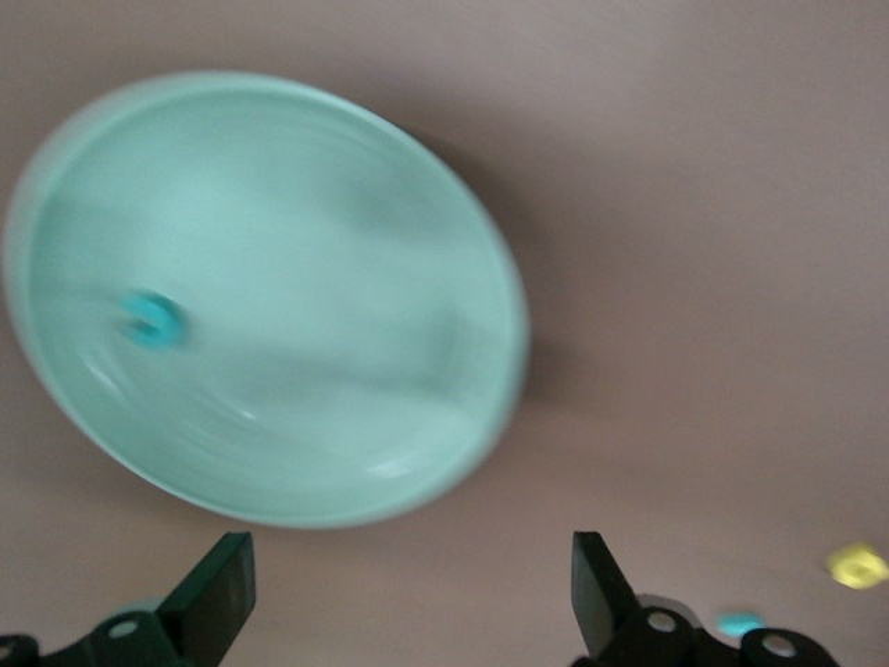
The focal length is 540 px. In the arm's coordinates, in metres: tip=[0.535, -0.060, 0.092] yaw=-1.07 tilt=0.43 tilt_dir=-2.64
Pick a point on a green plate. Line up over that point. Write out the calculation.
Green plate: at (264, 298)
Spot straight below the gripper: (424, 376)
Offset right in the picture: about -0.066 m
Offset up in the picture: about 0.040 m
Picture right, in the arm's axes = (cos(yaw), sin(yaw)) = (cos(-1.07), sin(-1.07)) = (0.480, -0.877)
Picture up, in the arm's axes = (-sin(yaw), cos(yaw)) = (0.877, 0.480)
Move = offset right * picture right + offset up * picture up = -0.066 * (0.480, -0.877) + 0.040 * (0.877, 0.480) = (0.003, 0.077) m
Target = tip + move = (0.535, -0.060) + (0.003, 0.077) = (0.538, 0.017) m
Distance to move = sqrt(0.003^2 + 0.077^2) = 0.077 m
Already lined up (within 0.02 m)? 0.077 >= 0.02, so no
